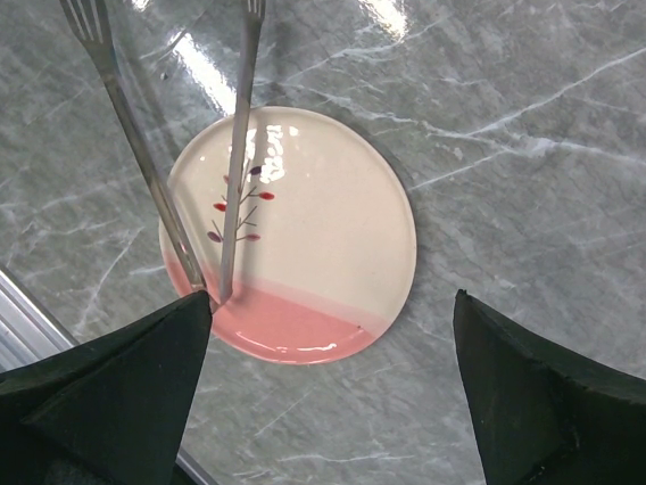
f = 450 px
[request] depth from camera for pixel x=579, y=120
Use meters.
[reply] 0.291 meters
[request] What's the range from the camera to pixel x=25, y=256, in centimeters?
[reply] 43.3 centimeters
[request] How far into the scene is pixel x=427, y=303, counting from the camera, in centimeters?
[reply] 35.3 centimeters
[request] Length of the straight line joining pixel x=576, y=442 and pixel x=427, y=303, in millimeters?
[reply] 291 millimeters
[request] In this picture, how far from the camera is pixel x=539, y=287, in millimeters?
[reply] 329 millimeters
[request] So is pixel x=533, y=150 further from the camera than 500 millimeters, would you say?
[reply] no
